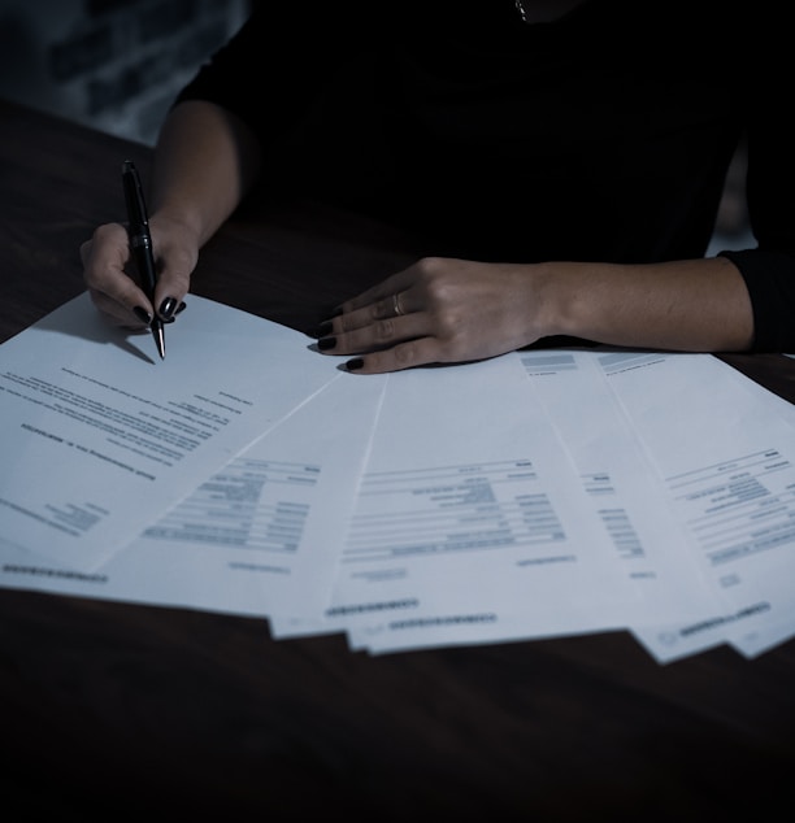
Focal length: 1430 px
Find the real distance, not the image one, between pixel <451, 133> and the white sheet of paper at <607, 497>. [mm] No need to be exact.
452
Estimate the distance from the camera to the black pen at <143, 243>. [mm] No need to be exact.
1061
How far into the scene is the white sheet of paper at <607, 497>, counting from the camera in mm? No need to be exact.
930
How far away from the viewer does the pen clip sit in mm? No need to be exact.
1062
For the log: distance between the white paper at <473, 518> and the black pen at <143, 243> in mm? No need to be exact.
341
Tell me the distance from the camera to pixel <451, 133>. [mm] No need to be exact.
1256
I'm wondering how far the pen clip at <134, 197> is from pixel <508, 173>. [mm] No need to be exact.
354
